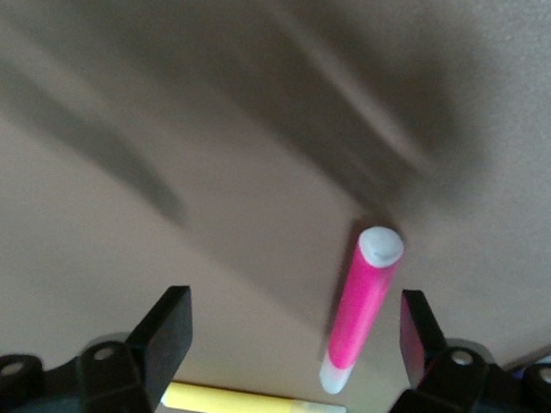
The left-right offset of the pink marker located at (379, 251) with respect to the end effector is 1 in to the right.
